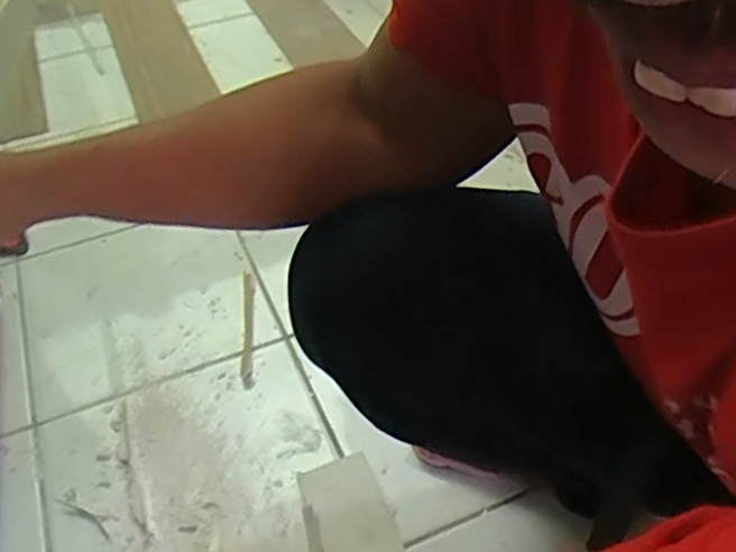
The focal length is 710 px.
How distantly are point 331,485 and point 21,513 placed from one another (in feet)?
1.035

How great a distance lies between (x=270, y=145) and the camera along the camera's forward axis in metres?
0.433

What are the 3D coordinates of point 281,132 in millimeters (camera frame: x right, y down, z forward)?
(-53, -87, 432)

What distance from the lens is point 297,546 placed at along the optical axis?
2.234 feet

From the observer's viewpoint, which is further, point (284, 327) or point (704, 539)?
point (284, 327)

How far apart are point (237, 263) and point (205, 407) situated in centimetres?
23.5

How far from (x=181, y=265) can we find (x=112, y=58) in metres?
0.628

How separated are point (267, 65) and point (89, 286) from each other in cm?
59.5

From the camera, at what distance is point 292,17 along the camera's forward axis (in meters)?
1.453

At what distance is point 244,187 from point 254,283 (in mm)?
493

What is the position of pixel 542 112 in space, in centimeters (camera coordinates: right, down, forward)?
(8.0, -7.5, 32.5)

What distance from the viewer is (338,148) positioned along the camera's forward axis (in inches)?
17.01

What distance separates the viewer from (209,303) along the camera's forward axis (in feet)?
2.983

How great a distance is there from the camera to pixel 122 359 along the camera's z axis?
85.0cm

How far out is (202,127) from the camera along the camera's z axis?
428mm

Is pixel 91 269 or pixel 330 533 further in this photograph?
pixel 91 269

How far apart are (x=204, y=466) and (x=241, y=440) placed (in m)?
0.047

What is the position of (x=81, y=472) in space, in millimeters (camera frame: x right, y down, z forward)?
(-301, 207, 746)

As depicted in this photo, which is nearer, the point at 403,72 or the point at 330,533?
the point at 403,72

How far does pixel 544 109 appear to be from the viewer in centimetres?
32.4

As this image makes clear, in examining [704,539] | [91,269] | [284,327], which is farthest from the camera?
[91,269]

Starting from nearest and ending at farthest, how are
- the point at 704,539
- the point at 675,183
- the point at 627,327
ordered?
the point at 704,539 → the point at 675,183 → the point at 627,327

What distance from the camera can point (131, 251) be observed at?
38.79 inches
